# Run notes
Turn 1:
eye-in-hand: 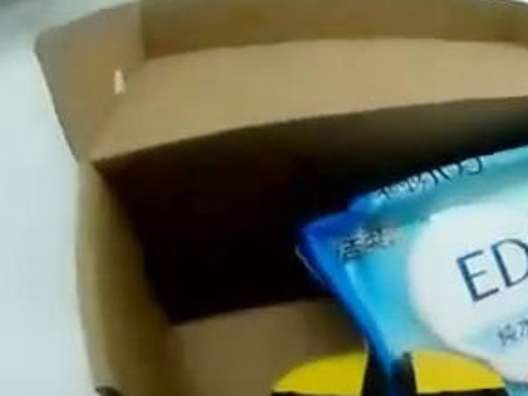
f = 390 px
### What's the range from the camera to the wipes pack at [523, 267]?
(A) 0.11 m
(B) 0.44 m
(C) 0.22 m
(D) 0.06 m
A

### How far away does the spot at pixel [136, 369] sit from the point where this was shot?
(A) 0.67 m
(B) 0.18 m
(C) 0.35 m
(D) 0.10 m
D

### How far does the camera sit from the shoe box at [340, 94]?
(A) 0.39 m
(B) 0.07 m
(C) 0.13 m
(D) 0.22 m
C

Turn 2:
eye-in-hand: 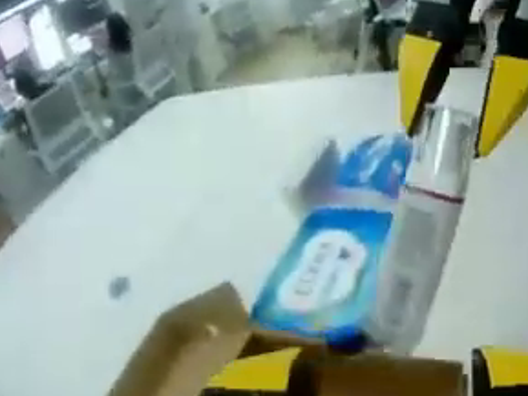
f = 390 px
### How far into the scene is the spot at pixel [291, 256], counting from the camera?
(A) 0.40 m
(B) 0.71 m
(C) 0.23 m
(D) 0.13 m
A

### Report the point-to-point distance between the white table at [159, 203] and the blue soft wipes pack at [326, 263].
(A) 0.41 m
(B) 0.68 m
A

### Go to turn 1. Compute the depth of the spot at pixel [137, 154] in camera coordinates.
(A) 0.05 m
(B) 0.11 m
B

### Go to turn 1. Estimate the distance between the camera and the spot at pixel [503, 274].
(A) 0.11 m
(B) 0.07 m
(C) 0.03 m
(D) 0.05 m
A

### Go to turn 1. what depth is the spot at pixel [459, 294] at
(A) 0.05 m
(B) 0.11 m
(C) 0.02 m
B

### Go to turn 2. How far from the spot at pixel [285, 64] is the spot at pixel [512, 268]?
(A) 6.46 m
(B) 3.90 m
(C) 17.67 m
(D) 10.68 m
B

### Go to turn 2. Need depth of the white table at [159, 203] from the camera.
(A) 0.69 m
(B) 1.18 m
A

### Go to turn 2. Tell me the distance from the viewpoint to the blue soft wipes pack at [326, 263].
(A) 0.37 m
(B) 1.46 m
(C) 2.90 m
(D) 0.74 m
A

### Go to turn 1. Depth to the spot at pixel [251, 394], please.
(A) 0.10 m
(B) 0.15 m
B

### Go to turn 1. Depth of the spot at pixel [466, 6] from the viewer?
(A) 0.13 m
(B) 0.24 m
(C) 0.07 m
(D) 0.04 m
B

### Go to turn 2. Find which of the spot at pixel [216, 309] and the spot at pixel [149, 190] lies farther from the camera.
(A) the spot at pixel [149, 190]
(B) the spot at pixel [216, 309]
A

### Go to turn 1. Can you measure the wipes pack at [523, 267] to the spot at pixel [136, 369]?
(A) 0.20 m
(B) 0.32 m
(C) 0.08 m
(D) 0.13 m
D

